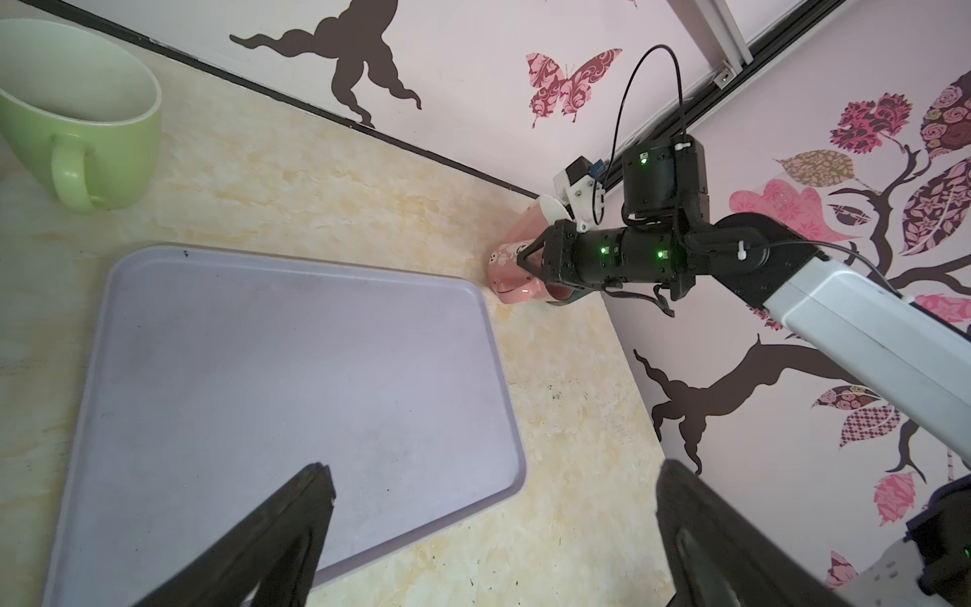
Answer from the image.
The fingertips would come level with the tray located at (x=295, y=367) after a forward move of 191 millimetres.
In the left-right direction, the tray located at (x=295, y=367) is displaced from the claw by 182 millimetres to the left.
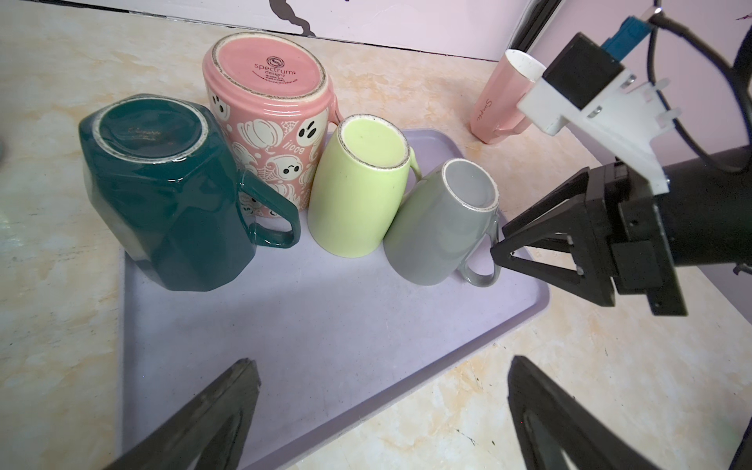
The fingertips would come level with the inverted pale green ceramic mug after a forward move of 119 millimetres.
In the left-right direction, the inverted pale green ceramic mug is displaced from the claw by 15 millimetres to the left.
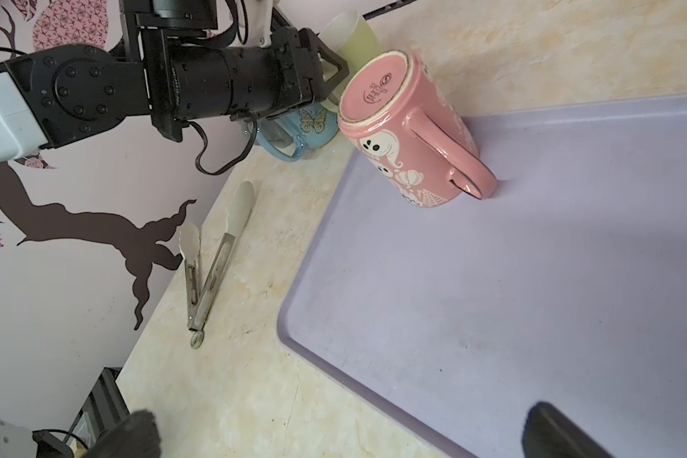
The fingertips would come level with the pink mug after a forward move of 241 millimetres.
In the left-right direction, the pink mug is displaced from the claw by 49 millimetres to the right.
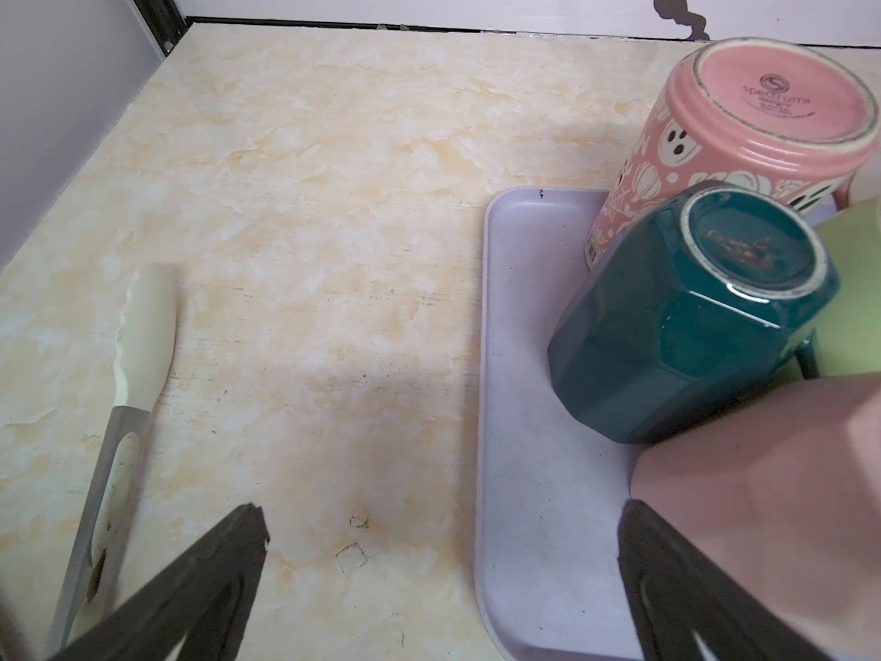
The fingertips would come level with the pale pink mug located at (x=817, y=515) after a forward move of 6 millimetres.
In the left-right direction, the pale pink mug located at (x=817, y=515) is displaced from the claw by 106 millimetres to the right.
